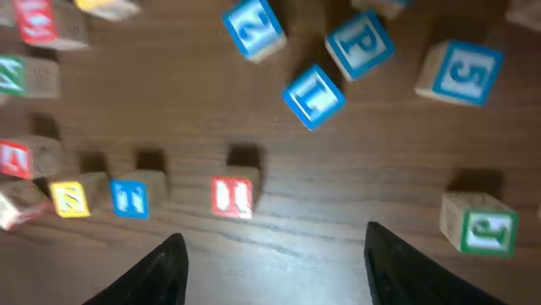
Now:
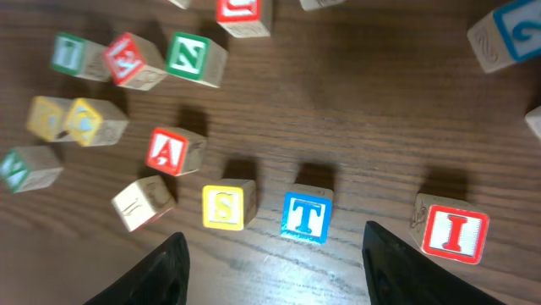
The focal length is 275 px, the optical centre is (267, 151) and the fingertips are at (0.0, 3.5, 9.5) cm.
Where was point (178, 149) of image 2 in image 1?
[24, 156]
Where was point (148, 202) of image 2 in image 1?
[10, 204]
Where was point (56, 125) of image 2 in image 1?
out of view
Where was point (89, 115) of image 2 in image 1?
out of view
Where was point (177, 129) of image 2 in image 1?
[28, 137]
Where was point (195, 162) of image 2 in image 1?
[50, 164]
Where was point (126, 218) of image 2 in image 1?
out of view
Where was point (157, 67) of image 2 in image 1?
out of view
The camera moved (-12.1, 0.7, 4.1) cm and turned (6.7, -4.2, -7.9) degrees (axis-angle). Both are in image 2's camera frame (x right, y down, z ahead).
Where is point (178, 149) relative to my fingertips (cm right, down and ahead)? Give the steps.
In image 1: (24, 156)
Lens distortion: small
Without the rotation = (24, 156) rotated by (-6.7, 4.2, 7.9) degrees = (57, 157)
Shift in x = 57 − 178 = -121 px
Pixels from centre = 57 − 267 = -210 px
Depth = (focal length × move right − pixels from centre × move ahead) ÷ shift = (275 × (-12.1) − (-210) × 4.1) ÷ (-121) = (-3327.5 − (-861)) ÷ (-121) = -2466.5 ÷ (-121) = 20.4 cm
Right of the camera = (x − centre x) × depth ÷ focal length = (178 − 267) × 20.4 ÷ 275 = -6.6 cm
Down from the camera = (y − centre y) × depth ÷ focal length = (149 − 151) × 20.4 ÷ 275 = -0.1 cm
From the fingertips = (right, down, depth) − fingertips = (-6.6, -0.1, 20.4) − (0.0, 3.5, 9.5) = (-6.6, -3.6, 10.9) cm
Between the fingers? no
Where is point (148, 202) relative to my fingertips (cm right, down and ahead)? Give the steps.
In image 1: (10, 204)
Lens distortion: small
Without the rotation = (10, 204) rotated by (-6.7, 4.2, 7.9) degrees = (34, 200)
Shift in x = 34 − 148 = -114 px
Pixels from centre = 34 − 267 = -233 px
Depth = (focal length × move right − pixels from centre × move ahead) ÷ shift = (275 × (-12.1) − (-233) × 4.1) ÷ (-114) = (-3327.5 − (-955.3)) ÷ (-114) = -2372.2 ÷ (-114) = 20.8 cm
Right of the camera = (x − centre x) × depth ÷ focal length = (148 − 267) × 20.8 ÷ 275 = -9.0 cm
Down from the camera = (y − centre y) × depth ÷ focal length = (202 − 151) × 20.8 ÷ 275 = 3.9 cm
From the fingertips = (right, down, depth) − fingertips = (-9.0, 3.9, 20.8) − (0.0, 3.5, 9.5) = (-9.0, 0.4, 11.3) cm
Between the fingers? no
